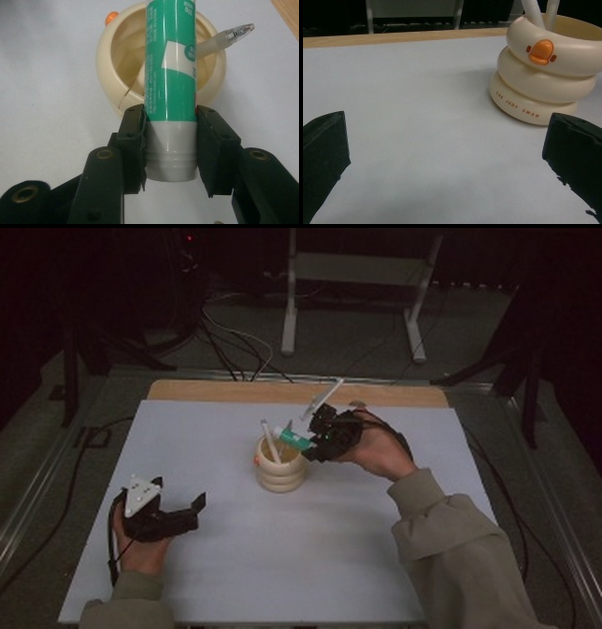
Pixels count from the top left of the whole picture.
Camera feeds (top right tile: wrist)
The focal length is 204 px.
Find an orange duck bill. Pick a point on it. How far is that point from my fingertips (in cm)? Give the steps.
Where the fingertips would meet: pixel (443, 126), depth ~ 11.4 cm
Orange duck bill: pixel (540, 51), depth ~ 17.9 cm
Ahead = object depth - fingertip depth = 17.9 - 11.4 = 6.5 cm
Right of the fingertips ~ 9.2 cm
Down from the fingertips ~ -6.1 cm
Distance = sqrt(ahead**2 + right**2 + down**2) = sqrt(6.5**2 + 9.2**2 + (-6.1)**2) = 12.8 cm
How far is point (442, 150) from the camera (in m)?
0.20
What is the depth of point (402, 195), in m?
0.16
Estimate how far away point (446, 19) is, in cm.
210.9
